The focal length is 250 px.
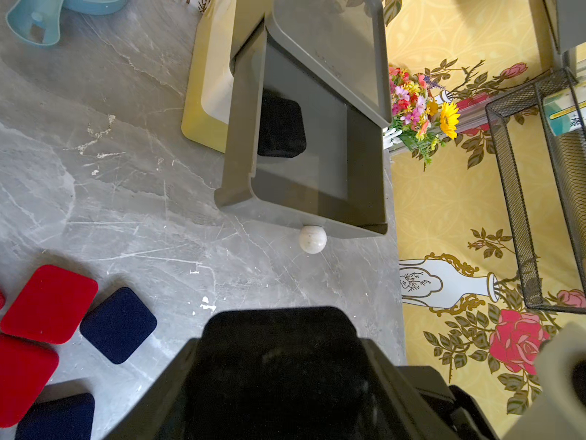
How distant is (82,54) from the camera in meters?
0.273

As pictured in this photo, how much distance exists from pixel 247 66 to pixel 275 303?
0.334 m

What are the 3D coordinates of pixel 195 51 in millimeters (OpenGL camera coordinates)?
(-152, 243, -363)

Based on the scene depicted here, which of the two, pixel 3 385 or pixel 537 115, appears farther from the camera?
pixel 537 115

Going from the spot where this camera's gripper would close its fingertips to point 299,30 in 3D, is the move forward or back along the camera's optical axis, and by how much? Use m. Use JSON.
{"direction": "forward", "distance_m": 0.123}

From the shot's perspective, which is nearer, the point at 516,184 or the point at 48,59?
the point at 48,59

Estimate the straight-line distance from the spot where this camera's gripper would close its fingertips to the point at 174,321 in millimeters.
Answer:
267

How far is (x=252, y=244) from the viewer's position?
407 mm

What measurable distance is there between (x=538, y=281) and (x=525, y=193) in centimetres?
18.9

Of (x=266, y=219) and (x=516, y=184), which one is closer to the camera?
(x=266, y=219)

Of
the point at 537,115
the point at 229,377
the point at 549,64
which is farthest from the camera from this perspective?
the point at 537,115

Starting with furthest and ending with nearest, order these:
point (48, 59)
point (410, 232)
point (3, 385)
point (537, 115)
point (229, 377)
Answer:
point (410, 232), point (537, 115), point (48, 59), point (3, 385), point (229, 377)

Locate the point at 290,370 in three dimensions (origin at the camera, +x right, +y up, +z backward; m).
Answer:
(-0.001, -0.045, -0.079)

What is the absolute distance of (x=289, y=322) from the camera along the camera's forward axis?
0.086 metres

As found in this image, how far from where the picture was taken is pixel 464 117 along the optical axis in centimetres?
70.8

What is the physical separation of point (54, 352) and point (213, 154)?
0.284 metres

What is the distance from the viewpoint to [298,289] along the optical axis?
1.522 feet

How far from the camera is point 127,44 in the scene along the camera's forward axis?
30.9cm

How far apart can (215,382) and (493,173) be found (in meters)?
0.828

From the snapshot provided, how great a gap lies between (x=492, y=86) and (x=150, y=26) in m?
0.752

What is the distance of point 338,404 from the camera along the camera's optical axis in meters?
0.086

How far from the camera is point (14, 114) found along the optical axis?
227 mm

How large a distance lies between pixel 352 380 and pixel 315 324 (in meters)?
0.020

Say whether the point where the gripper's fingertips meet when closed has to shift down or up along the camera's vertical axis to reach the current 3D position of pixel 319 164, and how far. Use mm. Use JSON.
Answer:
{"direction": "up", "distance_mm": 114}

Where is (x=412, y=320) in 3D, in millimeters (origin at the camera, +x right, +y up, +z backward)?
(358, -283, -781)

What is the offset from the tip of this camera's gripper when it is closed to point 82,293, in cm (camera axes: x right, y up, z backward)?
(-20.3, -2.0, -13.5)

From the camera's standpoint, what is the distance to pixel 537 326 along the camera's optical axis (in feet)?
1.952
